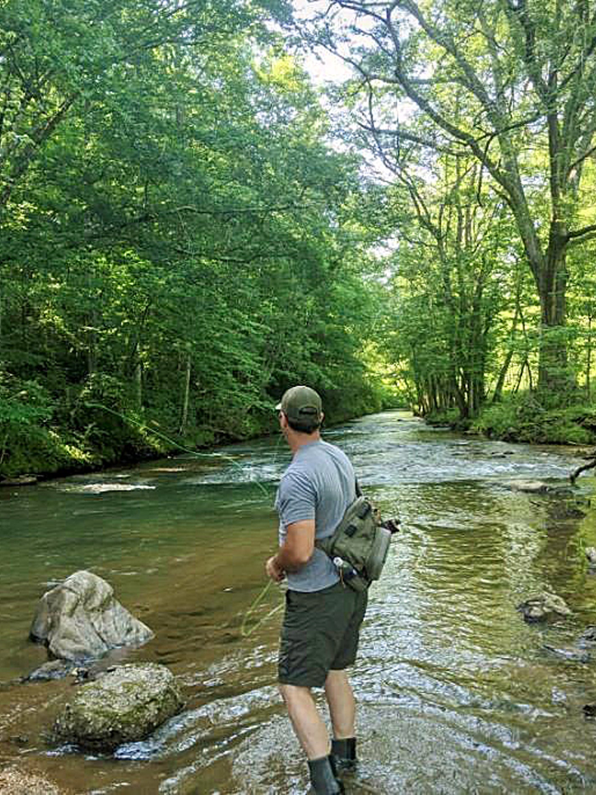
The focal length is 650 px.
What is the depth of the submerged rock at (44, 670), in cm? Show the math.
Edge pixels: (22, 678), (72, 668)
Physical size ≈ 39.2 cm
Size in the image = sqrt((72 - 22)^2 + (678 - 668)^2) = 51 px
Depth = focal length * physical size / size in the image = 650 * 39.2 / 51 = 499.6 cm
